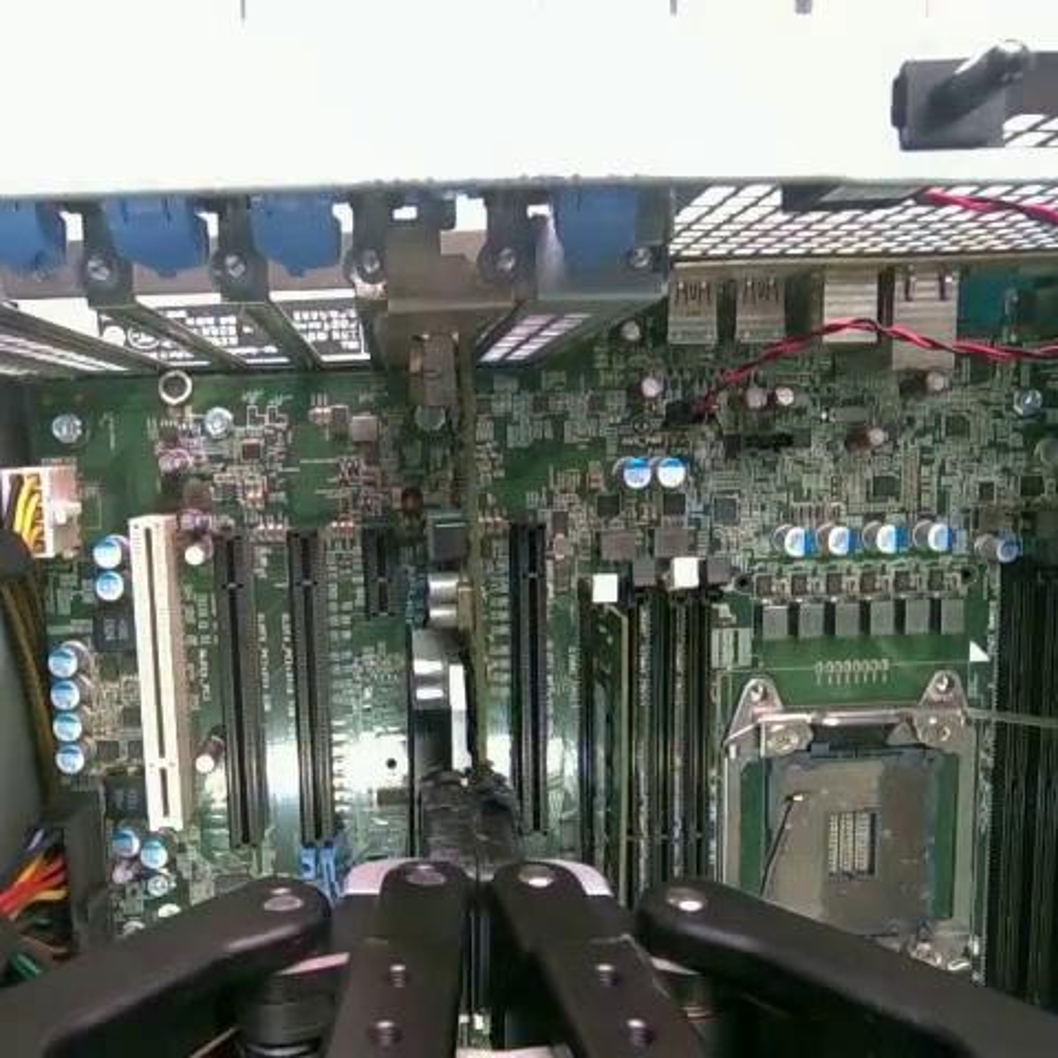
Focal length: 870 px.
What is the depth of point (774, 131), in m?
0.090
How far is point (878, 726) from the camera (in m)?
0.251
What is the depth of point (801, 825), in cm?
25.4
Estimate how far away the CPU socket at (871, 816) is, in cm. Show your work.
Physical size ≈ 7.6 cm
Edge pixels: (724, 815), (973, 818)
Apparent size = √((973 - 724)² + (818 - 815)²) = 249 px
Distance from the camera = focal length · physical size / apparent size = 870 · 7.6 / 249 = 26.6 cm
